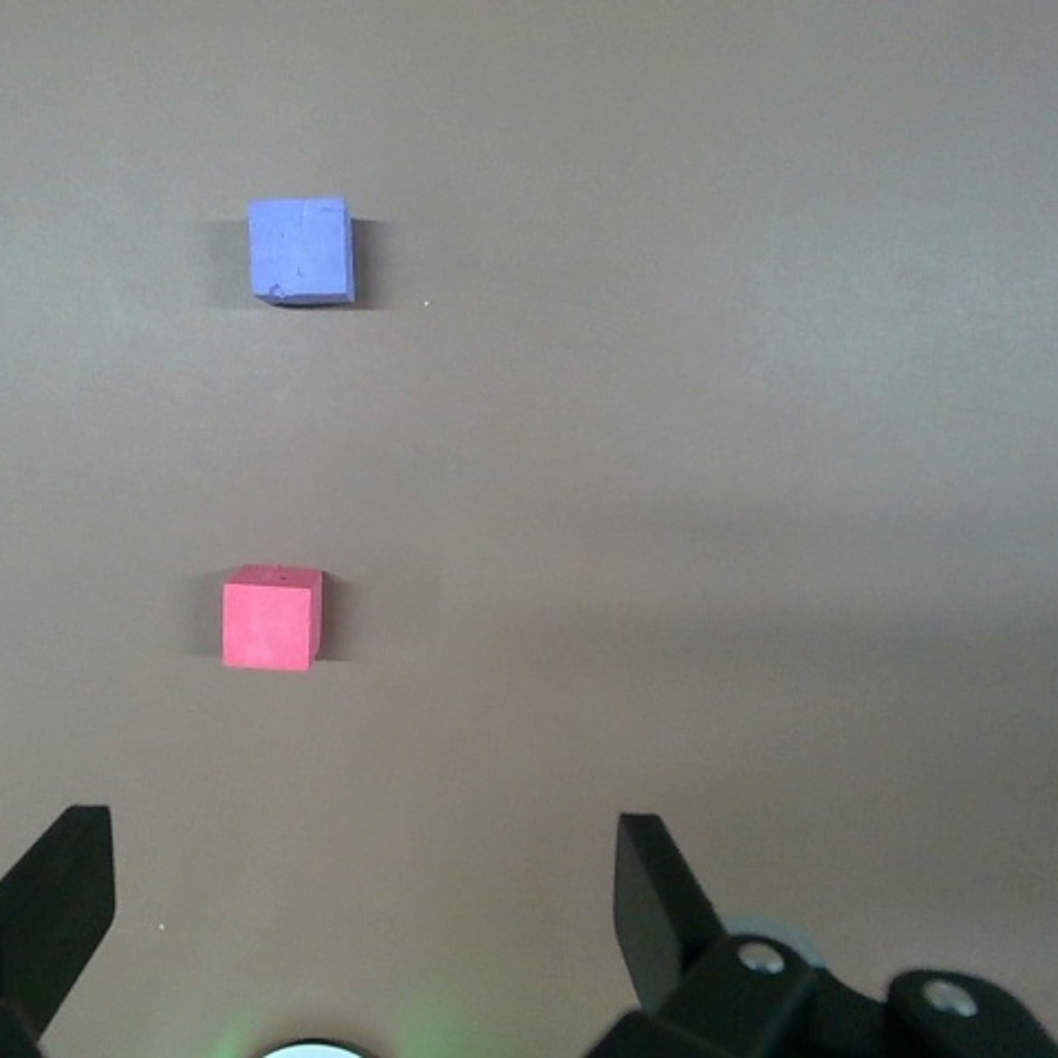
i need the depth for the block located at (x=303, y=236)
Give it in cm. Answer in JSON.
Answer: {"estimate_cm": 54.2}
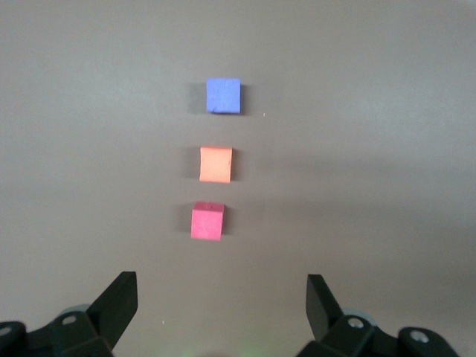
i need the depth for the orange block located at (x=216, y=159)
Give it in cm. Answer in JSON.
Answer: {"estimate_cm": 54.8}
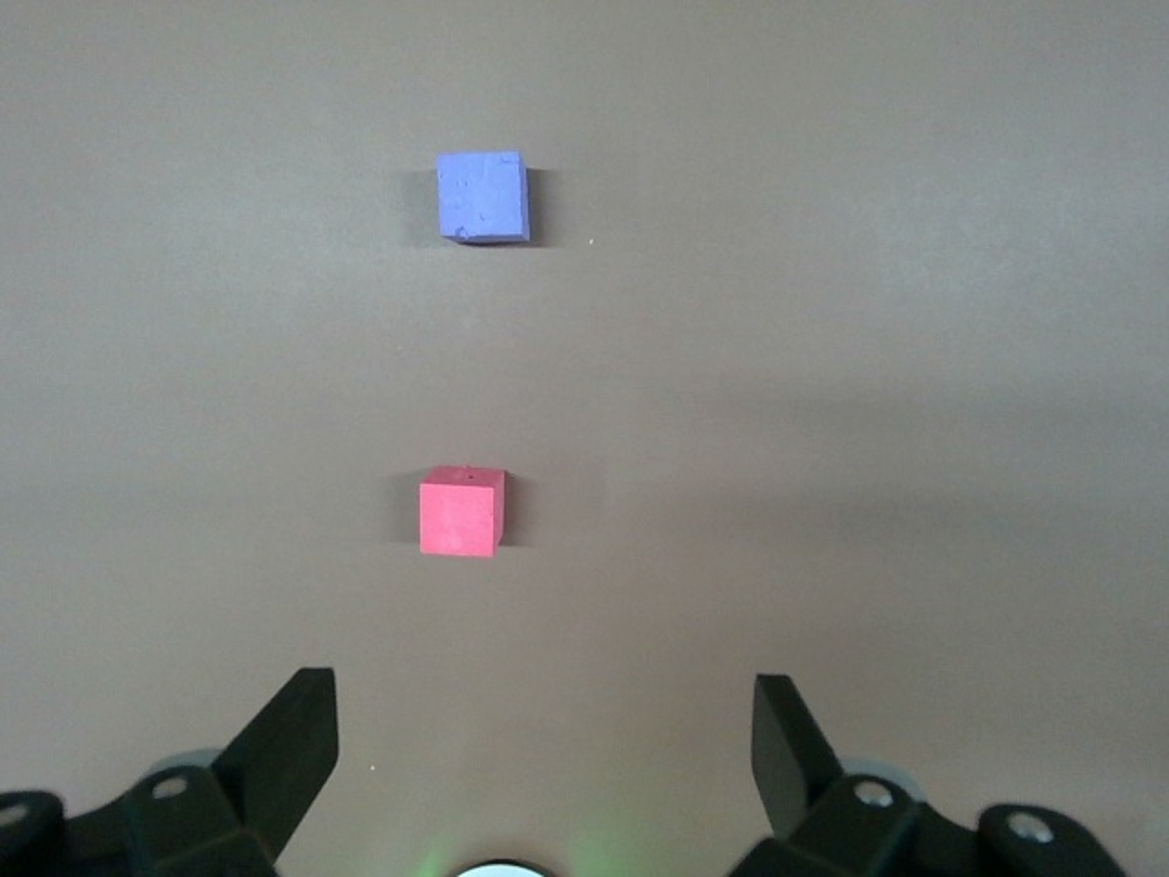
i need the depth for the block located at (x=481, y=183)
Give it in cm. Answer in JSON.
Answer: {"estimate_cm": 51.9}
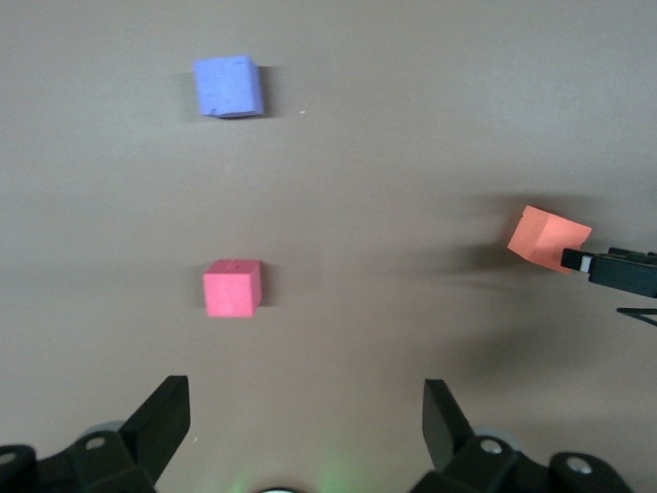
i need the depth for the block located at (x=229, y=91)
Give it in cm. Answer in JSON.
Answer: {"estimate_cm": 44.6}
